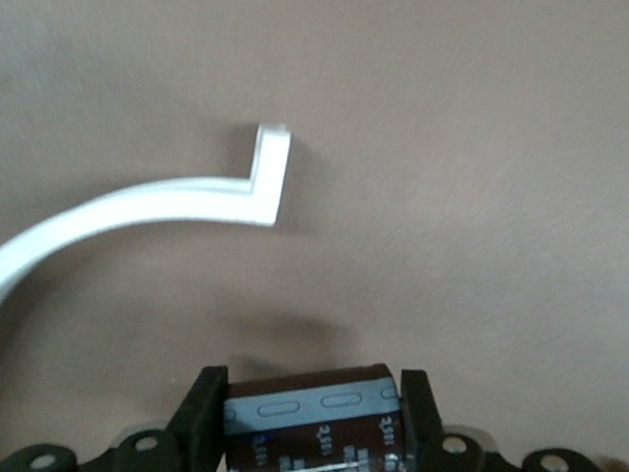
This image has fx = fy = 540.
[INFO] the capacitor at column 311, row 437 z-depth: 14.2 centimeters.
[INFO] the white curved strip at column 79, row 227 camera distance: 13.9 centimeters.
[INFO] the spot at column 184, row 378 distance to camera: 17.2 centimeters.
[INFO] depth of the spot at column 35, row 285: 16.2 centimeters.
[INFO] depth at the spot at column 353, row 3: 16.5 centimeters.
